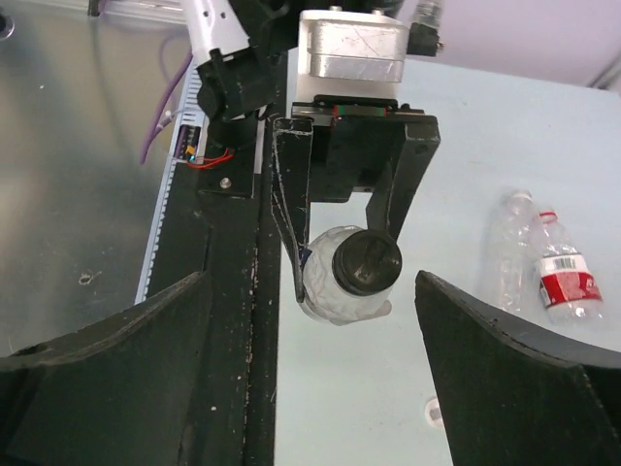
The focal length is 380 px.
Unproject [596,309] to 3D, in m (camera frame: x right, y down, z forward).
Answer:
(0.355, 0.093, 0.472)

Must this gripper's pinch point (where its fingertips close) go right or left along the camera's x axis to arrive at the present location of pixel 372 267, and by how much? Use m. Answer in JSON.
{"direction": "right", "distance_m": 0.028}

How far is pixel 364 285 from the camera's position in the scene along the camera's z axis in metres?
0.176

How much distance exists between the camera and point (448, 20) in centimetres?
71.2

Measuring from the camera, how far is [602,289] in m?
0.539

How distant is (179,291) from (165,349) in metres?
0.019

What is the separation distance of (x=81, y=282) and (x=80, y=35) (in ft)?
1.425

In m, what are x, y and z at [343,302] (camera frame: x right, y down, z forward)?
(0.015, 0.035, 0.196)

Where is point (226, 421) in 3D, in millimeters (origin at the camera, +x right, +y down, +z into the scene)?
(-89, 188, 380)

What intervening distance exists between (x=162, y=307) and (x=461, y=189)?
1.836 ft

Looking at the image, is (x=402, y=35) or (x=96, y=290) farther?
(x=96, y=290)

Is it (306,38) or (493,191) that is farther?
(493,191)

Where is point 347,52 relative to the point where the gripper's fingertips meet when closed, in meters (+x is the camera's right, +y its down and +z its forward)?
(0.016, -0.096, 0.015)

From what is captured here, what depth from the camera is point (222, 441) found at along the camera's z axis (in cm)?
37.1

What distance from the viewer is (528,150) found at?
65.5 cm

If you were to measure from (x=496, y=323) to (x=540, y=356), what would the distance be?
0.023 meters

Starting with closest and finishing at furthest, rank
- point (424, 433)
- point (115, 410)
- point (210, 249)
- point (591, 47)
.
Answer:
point (115, 410) < point (424, 433) < point (210, 249) < point (591, 47)

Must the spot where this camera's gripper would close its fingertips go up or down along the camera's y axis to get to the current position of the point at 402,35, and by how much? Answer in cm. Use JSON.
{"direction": "up", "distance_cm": 10.3}

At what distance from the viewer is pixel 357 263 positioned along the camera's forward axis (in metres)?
0.176

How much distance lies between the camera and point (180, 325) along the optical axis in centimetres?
11.5

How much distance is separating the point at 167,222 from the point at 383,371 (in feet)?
1.037

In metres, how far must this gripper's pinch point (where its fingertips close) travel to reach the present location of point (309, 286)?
0.065

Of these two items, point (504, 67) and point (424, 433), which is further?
point (504, 67)

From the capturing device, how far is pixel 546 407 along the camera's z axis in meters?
0.064

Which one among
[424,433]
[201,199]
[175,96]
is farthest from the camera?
[175,96]

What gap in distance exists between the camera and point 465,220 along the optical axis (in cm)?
55.7

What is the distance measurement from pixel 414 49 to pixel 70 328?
1.379 feet
